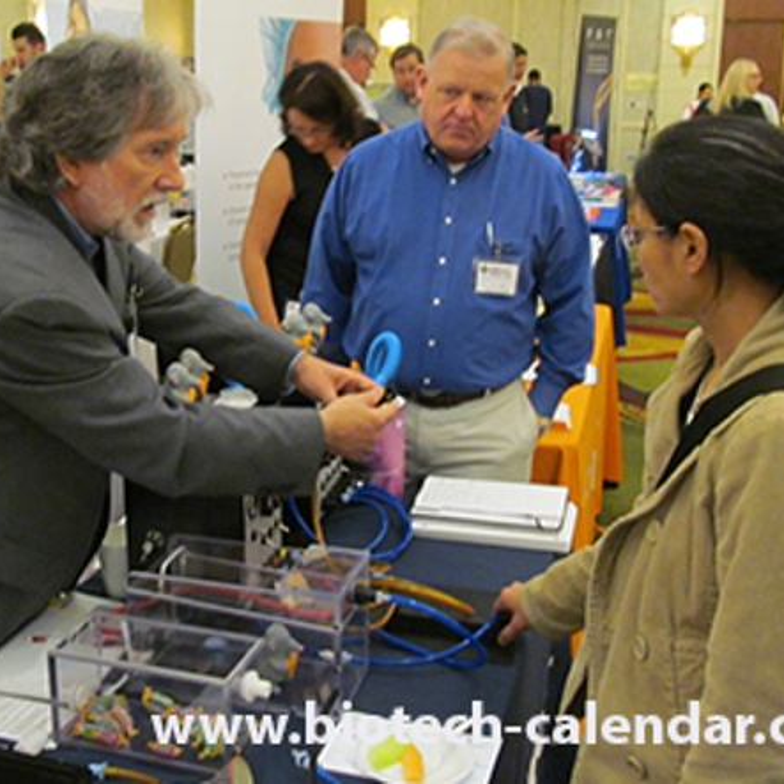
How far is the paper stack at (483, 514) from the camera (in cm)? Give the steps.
Endpoints: (412, 504), (576, 523)
True size: about 27.9 cm
Apparent size = sqrt((576 - 412)^2 + (523 - 504)^2) = 165 px
Focal length: about 1050 px
Distance from the camera = focal length * true size / apparent size = 1050 * 27.9 / 165 = 177.5 cm
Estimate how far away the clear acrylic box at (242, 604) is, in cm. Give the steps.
Endpoints: (128, 585), (369, 585)
True size: about 30.1 cm
Apparent size = 369 - 128 = 241 px
Distance from the camera = focal length * true size / apparent size = 1050 * 30.1 / 241 = 131.1 cm
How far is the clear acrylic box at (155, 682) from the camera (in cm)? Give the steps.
Endpoints: (48, 658), (239, 697)
True size: about 21.9 cm
Apparent size = sqrt((239 - 48)^2 + (697 - 658)^2) = 195 px
Distance from the camera = focal length * true size / apparent size = 1050 * 21.9 / 195 = 117.9 cm
